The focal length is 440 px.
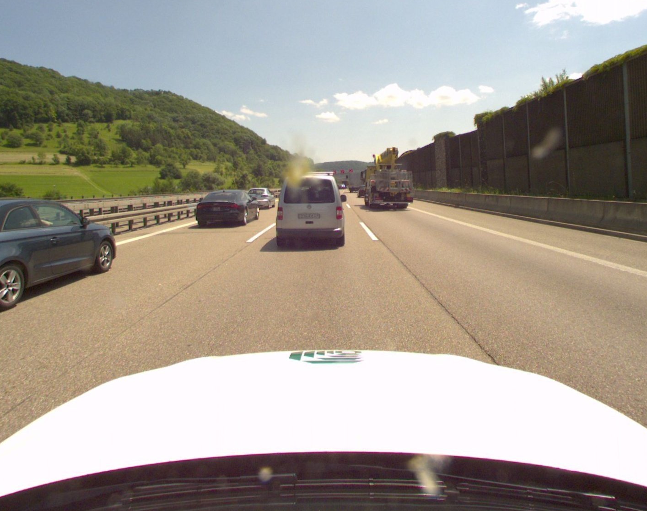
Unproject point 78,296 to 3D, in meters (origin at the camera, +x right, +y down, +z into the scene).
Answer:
(-3.52, 0.54, 6.50)

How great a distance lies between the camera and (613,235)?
12.7 m

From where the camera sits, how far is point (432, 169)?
150 feet

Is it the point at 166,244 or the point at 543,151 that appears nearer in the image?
the point at 166,244

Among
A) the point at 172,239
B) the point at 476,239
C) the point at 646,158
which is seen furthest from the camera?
the point at 646,158

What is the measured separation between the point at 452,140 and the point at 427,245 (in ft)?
103

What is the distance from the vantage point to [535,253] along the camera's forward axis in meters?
9.67

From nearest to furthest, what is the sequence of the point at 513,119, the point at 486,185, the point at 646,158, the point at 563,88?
the point at 646,158, the point at 563,88, the point at 513,119, the point at 486,185

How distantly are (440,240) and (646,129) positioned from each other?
27.7ft

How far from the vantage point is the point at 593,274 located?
7413 mm

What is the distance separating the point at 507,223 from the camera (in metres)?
16.5

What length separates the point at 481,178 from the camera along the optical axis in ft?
97.2

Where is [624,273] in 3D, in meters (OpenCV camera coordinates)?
(4.98, 0.25, 7.55)

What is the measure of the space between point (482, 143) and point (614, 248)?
20.5m

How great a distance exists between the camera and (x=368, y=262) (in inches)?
347

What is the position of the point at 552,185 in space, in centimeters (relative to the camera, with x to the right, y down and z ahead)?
(1074, -331, 2067)

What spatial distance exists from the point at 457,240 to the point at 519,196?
9.60 metres

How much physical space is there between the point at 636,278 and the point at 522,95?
69.7 feet

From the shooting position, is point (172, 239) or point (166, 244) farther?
point (172, 239)

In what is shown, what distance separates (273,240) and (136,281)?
543cm

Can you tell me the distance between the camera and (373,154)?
106 ft

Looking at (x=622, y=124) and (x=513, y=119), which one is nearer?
(x=622, y=124)

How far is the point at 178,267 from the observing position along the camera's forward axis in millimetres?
8710
